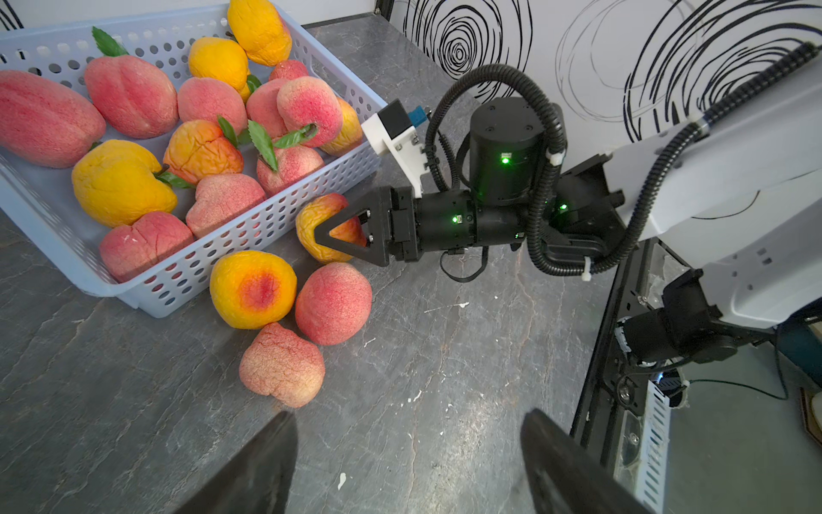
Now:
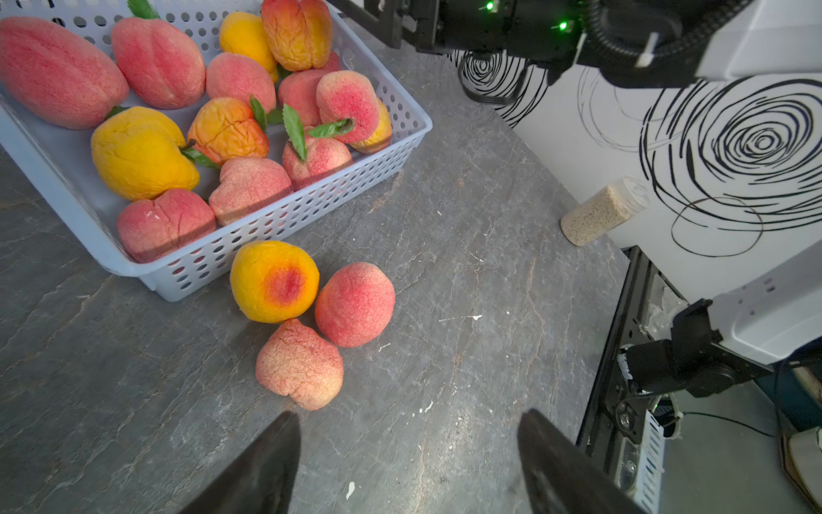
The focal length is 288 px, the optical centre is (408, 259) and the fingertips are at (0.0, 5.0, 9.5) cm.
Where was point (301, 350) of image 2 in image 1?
[278, 350]
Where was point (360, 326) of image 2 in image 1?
[336, 323]
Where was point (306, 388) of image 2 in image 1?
[285, 386]
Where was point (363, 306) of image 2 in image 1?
[337, 303]
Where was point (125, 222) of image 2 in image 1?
[106, 248]
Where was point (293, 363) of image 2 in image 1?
[271, 364]
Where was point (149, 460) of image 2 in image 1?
[147, 465]
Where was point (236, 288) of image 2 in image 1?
[214, 299]
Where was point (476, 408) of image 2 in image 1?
[466, 393]
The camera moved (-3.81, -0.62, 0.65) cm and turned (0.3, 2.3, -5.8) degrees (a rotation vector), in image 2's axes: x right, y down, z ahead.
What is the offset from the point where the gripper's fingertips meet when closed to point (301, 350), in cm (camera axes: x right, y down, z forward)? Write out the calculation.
Same point in image 1: (278, 350)
Lens distortion: small
With the camera's turn undone = (278, 350) rotated by (-0.3, -2.3, 5.8) degrees = (255, 339)
Disparity in x = 255 - 301 = -46 px
Pixels from centre = 255 - 408 = -153 px
Depth = (focal length * move right - pixels from centre * move ahead) / disparity = (288 * (-3.81) - (-153) * 0.65) / (-46) = (-1097.28 - (-99.45)) / (-46) = -997.83 / (-46) = 21.7 cm
Right of the camera ~ -8.1 cm
Down from the camera ~ 6.4 cm
Offset = (right, down, depth) - fingertips = (-8.1, 6.4, 21.7) - (0.0, 5.0, 9.5) = (-8.1, 1.4, 12.2) cm
Is that point where the fingertips would close? no
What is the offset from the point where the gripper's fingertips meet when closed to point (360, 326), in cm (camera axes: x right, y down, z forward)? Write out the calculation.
Same point in image 1: (336, 323)
Lens distortion: small
With the camera's turn undone = (336, 323) rotated by (-0.3, -2.3, 5.8) degrees = (317, 317)
Disparity in x = 317 - 360 = -43 px
Pixels from centre = 317 - 408 = -91 px
Depth = (focal length * move right - pixels from centre * move ahead) / disparity = (288 * (-3.81) - (-91) * 0.65) / (-43) = (-1097.28 - (-59.15)) / (-43) = -1038.13 / (-43) = 24.1 cm
Right of the camera ~ -4.0 cm
Down from the camera ~ 5.3 cm
Offset = (right, down, depth) - fingertips = (-4.0, 5.3, 24.1) - (0.0, 5.0, 9.5) = (-4.0, 0.3, 14.6) cm
Is that point where the fingertips would close? no
